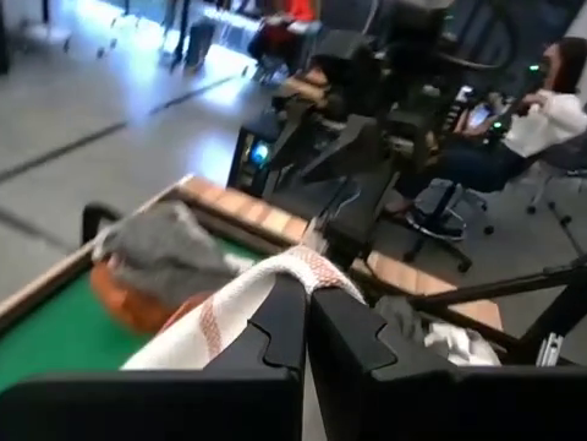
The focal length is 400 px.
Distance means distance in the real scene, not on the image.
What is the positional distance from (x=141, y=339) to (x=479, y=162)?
7.815 feet

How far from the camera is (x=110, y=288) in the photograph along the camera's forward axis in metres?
0.552

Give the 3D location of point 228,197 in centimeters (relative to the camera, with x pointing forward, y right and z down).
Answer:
(92.1, -15.5, -5.3)

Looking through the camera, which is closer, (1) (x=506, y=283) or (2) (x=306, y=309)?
(2) (x=306, y=309)

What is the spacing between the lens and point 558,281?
631mm

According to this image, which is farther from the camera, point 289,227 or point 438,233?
point 438,233

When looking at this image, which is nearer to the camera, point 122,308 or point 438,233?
point 122,308

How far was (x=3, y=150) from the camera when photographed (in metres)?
2.374

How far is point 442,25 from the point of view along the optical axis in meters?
0.388

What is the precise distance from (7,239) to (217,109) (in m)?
2.645

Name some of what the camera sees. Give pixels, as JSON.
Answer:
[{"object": "seated person", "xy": [537, 116]}]

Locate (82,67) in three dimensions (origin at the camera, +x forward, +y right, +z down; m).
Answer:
(3.928, -2.178, -1.571)

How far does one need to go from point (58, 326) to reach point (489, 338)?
2.429ft

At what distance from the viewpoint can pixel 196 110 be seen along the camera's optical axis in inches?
152.72

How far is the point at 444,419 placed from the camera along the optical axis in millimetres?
38

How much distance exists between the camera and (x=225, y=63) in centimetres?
526.8

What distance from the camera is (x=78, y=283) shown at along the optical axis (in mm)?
594

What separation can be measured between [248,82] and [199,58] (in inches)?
27.26
